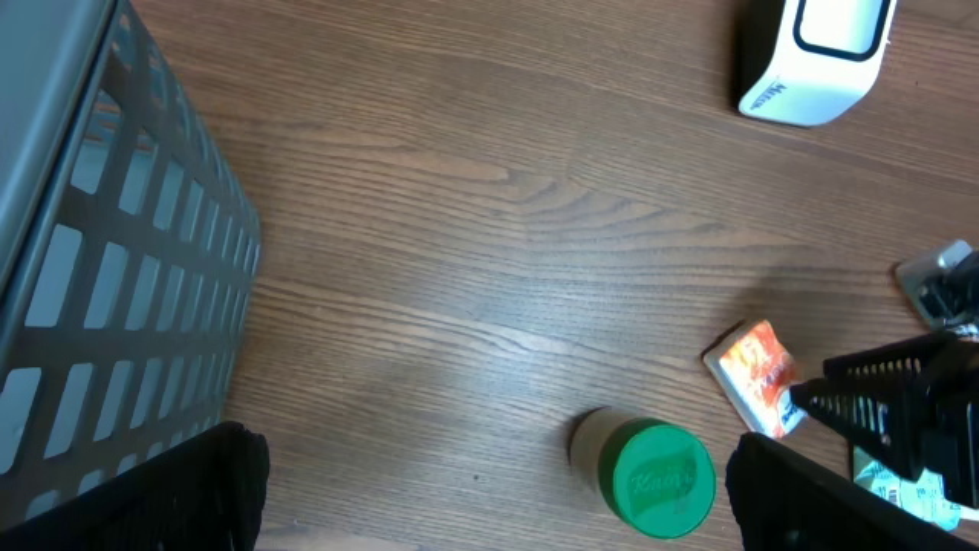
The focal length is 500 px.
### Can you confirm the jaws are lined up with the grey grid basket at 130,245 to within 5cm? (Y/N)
N

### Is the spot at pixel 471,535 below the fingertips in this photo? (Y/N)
Y

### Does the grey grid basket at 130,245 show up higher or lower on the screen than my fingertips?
higher

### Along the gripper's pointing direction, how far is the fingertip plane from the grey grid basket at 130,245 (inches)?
about 2.8in

